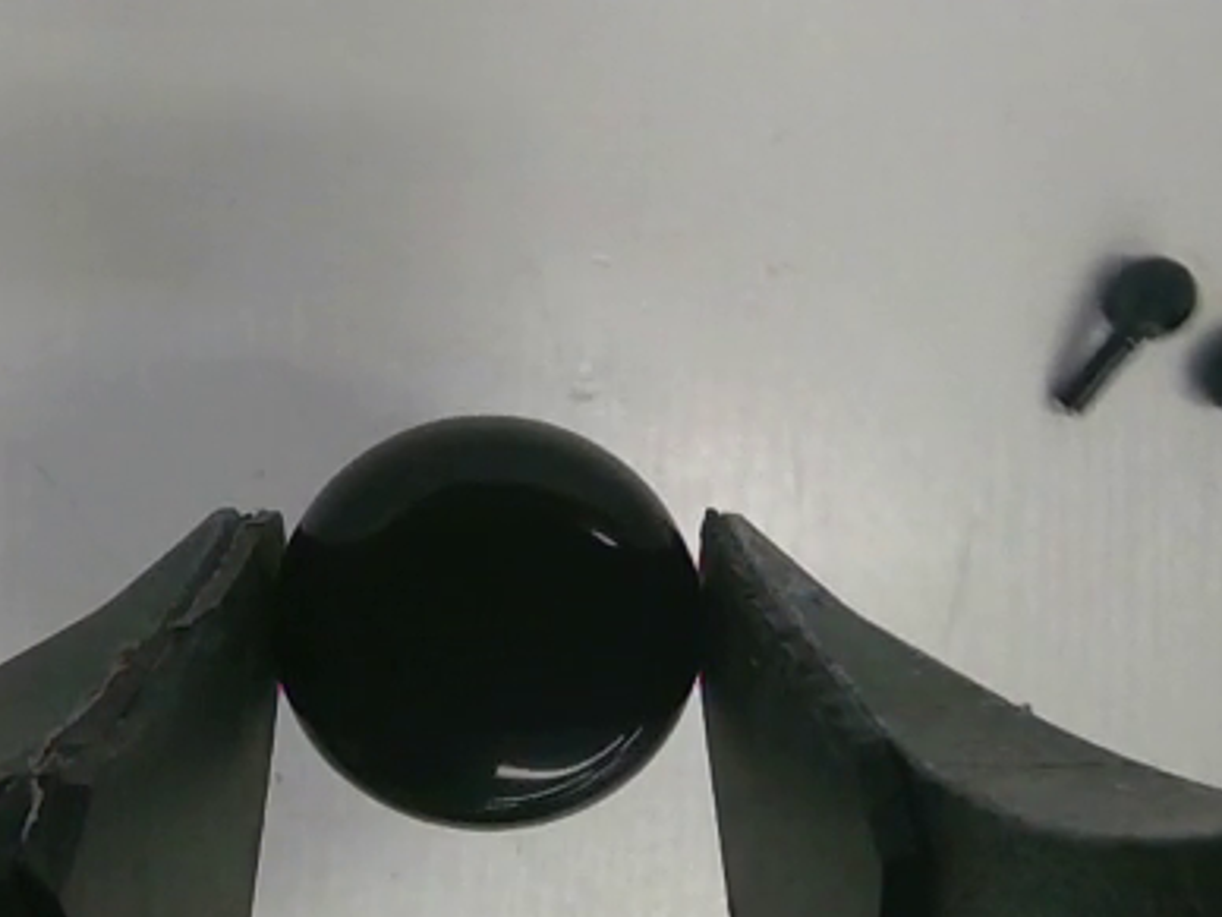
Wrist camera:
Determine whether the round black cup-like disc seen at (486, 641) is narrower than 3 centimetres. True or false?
False.
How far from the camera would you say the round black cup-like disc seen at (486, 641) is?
13.2 centimetres.
